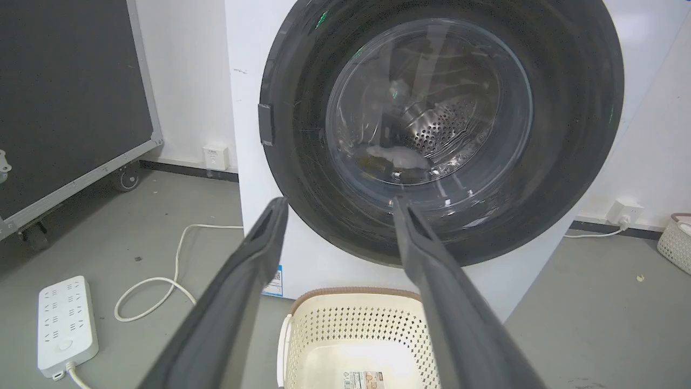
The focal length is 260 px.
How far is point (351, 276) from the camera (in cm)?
57.6
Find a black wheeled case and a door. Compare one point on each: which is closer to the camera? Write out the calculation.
Black wheeled case: at (69, 98), depth ≈ 68.4 cm
Door: at (566, 134), depth ≈ 34.2 cm
Comparison: 34.2 < 68.4
Closer: door
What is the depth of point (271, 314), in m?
0.63
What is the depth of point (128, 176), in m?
1.02
